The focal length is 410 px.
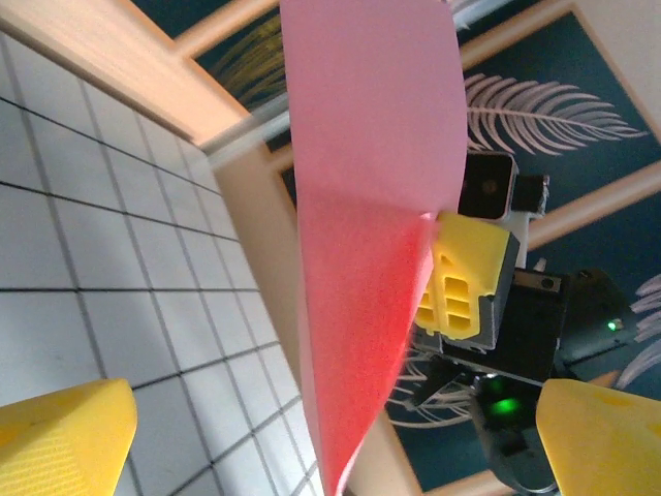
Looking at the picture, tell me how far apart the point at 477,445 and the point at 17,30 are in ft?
2.883

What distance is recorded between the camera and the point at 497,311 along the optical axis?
185 mm

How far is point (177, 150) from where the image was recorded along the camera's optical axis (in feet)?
2.296

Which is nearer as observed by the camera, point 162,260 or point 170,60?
point 162,260

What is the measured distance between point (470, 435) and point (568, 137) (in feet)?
1.779

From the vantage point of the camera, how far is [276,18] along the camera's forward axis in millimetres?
625

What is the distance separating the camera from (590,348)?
26.8 cm

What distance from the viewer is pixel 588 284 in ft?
0.908

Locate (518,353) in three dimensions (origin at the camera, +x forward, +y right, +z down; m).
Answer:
(0.206, 0.096, 0.052)

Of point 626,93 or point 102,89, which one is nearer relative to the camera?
point 102,89

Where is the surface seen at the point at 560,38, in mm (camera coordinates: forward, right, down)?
(717, 411, -375)

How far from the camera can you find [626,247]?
2.148 ft

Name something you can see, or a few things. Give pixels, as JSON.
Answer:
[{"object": "paper", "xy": [362, 207]}]

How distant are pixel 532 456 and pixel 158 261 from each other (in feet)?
1.431

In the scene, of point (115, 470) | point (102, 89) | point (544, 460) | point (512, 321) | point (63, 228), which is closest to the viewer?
point (115, 470)

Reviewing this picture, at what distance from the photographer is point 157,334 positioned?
1.450ft

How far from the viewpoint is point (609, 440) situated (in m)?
0.072

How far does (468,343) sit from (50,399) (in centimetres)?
17.5
